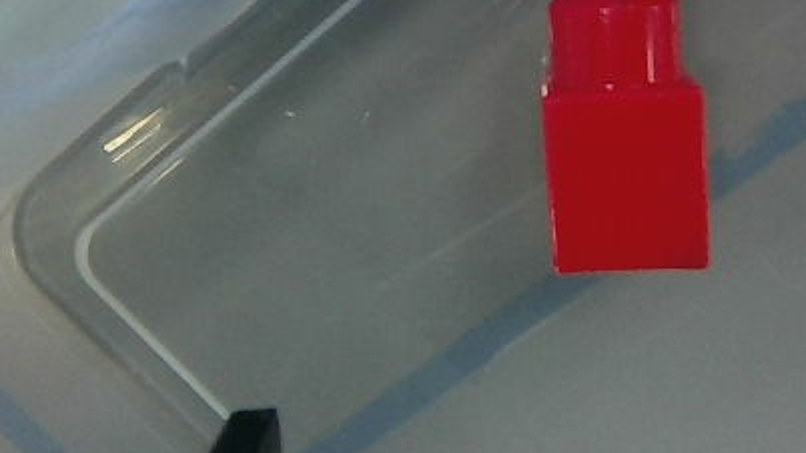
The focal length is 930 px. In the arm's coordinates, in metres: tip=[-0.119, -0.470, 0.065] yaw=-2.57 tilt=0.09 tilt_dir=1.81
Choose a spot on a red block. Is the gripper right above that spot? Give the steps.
Red block: at (622, 103)
Going straight down, the gripper lands at: (547, 275)
Error right in the picture ≈ 0.014 m
Error up in the picture ≈ 0.050 m
Picture right, in the arm's axes = (cos(yaw), sin(yaw)) = (cos(-2.57), sin(-2.57)) = (-0.841, -0.541)
Picture up, in the arm's axes = (-sin(yaw), cos(yaw)) = (0.541, -0.841)
Move = error right × picture right + error up × picture up = 0.014 × (-0.841, -0.541) + 0.050 × (0.541, -0.841) = (0.015, -0.050) m
Goal = tip + move = (-0.119, -0.470) + (0.015, -0.050) = (-0.104, -0.520) m
Distance to move = √(0.015² + (-0.050)²) = 0.052 m
Lined up (within 0.02 m)? 0.052 ≥ 0.02, so no
